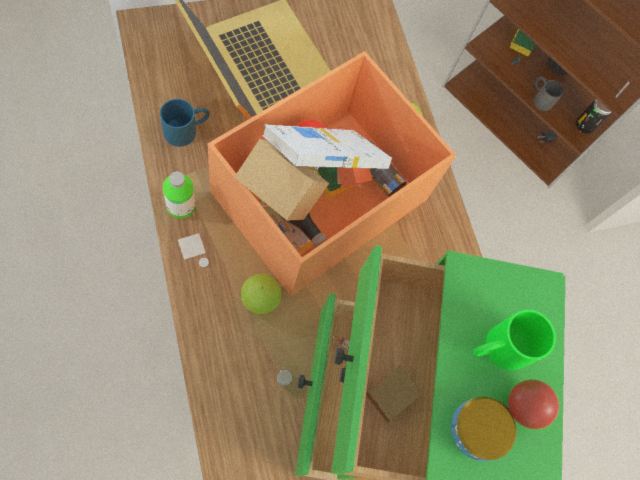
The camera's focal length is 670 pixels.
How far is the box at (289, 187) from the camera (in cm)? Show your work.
Actual span ≈ 15.5 cm
Opposite edges: (247, 158), (313, 204)
Apparent span = √((313 − 247)² + (204 − 158)²) = 80 px
Distance from the camera = focal length × actual span / apparent span = 670 × 15.5 / 80 = 129.8 cm
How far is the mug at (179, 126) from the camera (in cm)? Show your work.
Actual span ≈ 10.1 cm
Opposite edges: (173, 144), (188, 102)
Apparent span = √((188 − 173)² + (144 − 102)²) = 45 px
Distance from the camera = focal length × actual span / apparent span = 670 × 10.1 / 45 = 150.4 cm
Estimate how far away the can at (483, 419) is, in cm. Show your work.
Actual span ≈ 8.5 cm
Opposite edges: (483, 396), (483, 460)
Apparent span = 460 − 396 = 64 px
Distance from the camera = focal length × actual span / apparent span = 670 × 8.5 / 64 = 89.0 cm
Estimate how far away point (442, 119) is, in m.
2.544
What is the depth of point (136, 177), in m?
2.297
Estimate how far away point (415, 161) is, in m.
1.488
